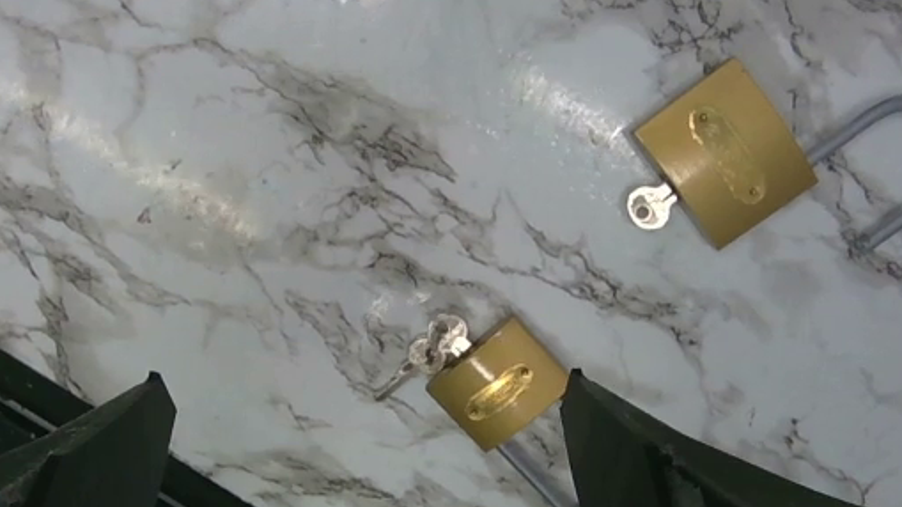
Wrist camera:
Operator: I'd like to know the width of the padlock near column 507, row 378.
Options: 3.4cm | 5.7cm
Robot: 5.7cm
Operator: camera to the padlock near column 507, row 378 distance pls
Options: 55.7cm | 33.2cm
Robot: 33.2cm
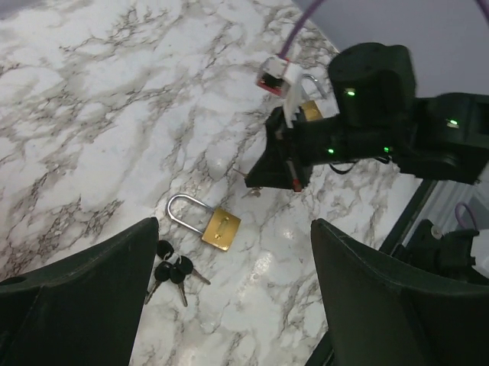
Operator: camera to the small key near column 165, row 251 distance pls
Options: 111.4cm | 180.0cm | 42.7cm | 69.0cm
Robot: 42.7cm
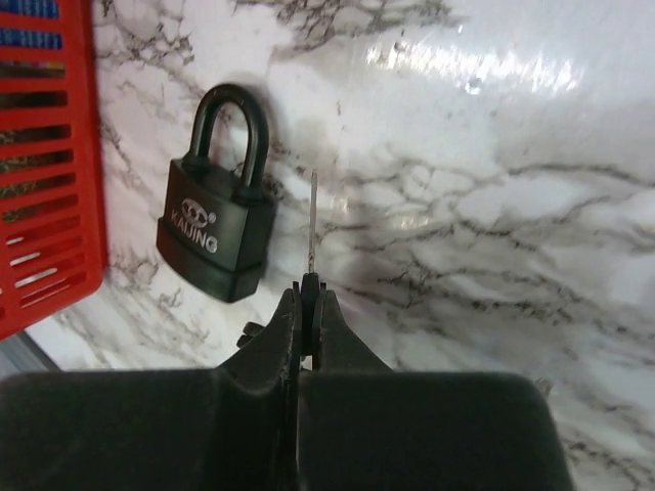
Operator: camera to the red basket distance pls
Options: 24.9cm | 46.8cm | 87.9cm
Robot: 24.9cm
